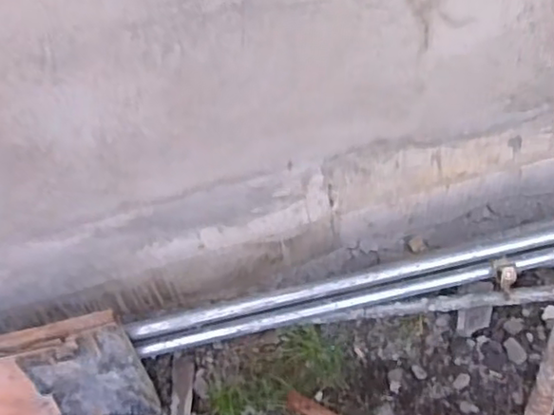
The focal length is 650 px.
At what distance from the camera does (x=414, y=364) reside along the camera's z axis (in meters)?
1.860

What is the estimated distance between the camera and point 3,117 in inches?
57.46

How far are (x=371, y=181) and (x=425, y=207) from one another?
0.861 feet

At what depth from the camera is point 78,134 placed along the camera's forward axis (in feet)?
4.998

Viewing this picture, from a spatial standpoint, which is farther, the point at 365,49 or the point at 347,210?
the point at 347,210

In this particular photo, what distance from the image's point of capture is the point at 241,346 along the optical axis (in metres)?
2.008

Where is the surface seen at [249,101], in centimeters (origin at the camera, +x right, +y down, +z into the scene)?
(-6.0, -25.1, 159.0)

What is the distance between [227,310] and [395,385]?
526 millimetres

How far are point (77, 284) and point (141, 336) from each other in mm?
236

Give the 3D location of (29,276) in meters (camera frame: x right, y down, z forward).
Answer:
(-0.643, 0.187, 1.819)

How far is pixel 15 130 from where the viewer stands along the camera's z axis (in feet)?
4.881

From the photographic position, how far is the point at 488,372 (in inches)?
71.06

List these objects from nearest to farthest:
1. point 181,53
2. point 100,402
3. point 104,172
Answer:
point 181,53 < point 104,172 < point 100,402

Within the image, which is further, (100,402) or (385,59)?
(100,402)

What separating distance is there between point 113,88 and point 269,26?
0.360 m

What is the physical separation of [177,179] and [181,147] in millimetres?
101

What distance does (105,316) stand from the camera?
162.9cm

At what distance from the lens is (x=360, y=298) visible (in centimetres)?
183.0

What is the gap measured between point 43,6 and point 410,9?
769 millimetres

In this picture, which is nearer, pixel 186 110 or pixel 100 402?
pixel 186 110

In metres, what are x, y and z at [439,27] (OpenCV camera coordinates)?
(0.397, -0.439, 1.573)

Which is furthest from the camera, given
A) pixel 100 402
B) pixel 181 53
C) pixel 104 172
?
pixel 100 402

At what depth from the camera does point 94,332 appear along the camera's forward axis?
1.627 metres
